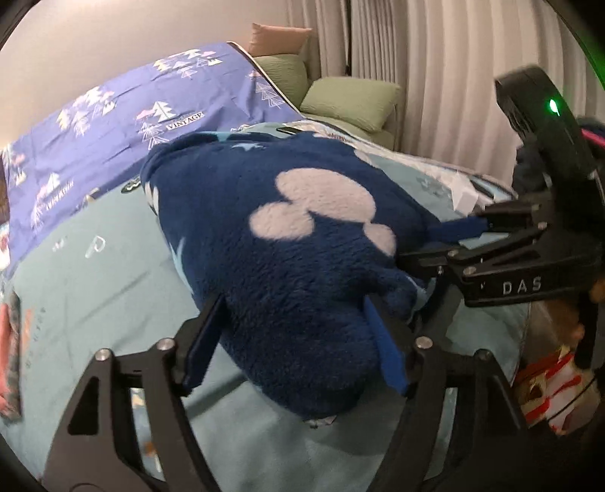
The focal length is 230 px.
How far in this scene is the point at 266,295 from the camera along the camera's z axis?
10.1 cm

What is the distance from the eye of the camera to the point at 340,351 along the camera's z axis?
93mm

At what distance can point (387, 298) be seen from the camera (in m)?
0.11

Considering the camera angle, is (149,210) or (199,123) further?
(199,123)

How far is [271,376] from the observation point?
97 mm

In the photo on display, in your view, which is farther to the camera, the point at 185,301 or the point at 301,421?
the point at 185,301

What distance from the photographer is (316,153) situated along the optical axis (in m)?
0.19

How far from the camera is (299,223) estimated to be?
12.0 centimetres

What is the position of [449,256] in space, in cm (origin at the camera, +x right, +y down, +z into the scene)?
(9.3, 1.0, 11.5)

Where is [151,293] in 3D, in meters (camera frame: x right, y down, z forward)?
(-0.143, 0.056, 0.198)

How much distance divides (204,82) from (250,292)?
1.17 metres

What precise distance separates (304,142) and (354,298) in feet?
0.56

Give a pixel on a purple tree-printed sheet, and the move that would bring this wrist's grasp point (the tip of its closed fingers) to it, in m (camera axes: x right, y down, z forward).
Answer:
[125,114], offset (-0.725, -0.575, 0.561)

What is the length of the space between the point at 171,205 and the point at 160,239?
0.452 feet

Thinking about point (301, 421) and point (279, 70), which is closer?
point (301, 421)

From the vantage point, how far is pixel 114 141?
63.1 cm

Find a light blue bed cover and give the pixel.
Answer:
[114, 273]

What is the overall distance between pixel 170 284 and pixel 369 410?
0.685 ft

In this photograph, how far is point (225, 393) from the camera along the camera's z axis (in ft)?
0.43
